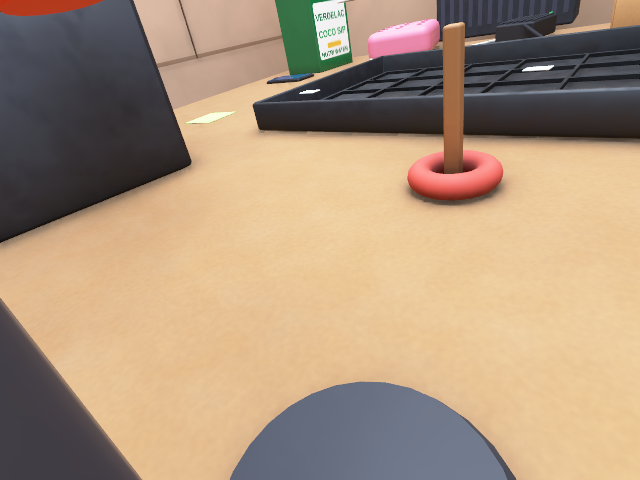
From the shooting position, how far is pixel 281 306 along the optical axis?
0.898 ft

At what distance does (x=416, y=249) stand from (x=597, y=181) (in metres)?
0.20

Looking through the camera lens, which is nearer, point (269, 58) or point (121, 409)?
point (121, 409)

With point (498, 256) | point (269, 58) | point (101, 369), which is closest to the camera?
point (101, 369)

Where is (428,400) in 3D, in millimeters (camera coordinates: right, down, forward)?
(49, 72, 167)

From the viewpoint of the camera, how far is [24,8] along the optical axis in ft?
1.17

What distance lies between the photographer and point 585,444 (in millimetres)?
159

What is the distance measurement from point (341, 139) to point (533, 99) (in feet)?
0.91

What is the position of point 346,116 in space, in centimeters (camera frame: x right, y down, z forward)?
(4.4, -20.5, 62.1)

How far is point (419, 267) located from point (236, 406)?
0.16 meters

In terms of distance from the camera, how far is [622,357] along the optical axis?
191mm

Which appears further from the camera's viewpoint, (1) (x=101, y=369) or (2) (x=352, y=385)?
(1) (x=101, y=369)

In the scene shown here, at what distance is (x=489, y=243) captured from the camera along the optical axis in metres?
0.29

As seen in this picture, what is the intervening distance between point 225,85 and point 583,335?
2.40 metres

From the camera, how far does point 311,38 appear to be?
1.39 m

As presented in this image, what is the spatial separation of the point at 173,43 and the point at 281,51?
34.99 inches

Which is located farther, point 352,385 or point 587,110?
point 587,110

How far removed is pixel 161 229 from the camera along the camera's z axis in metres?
0.43

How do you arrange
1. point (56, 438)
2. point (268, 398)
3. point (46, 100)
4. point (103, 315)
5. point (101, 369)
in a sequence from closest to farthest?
point (56, 438), point (268, 398), point (101, 369), point (103, 315), point (46, 100)

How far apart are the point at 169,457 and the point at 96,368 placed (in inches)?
4.00

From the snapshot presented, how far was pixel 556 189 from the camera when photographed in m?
0.35

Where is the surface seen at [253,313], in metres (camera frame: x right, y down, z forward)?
(-0.048, 0.054, 0.273)

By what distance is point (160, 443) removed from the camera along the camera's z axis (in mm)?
195
